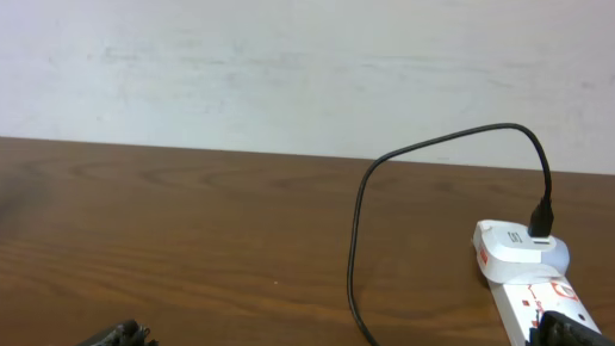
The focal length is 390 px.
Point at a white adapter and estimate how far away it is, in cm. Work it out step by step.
Position in the image: (523, 261)
Edge pixels: (501, 318), (573, 289)
Apparent size = sqrt((573 - 501)^2 + (318 - 289)^2) = 78 px
Physical size ≈ 6.9 cm
Distance = focal length * physical size / apparent size = 390 * 6.9 / 78 = 34.5 cm
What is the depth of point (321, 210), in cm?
47.9
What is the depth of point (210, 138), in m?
0.627
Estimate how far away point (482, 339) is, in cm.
30.8
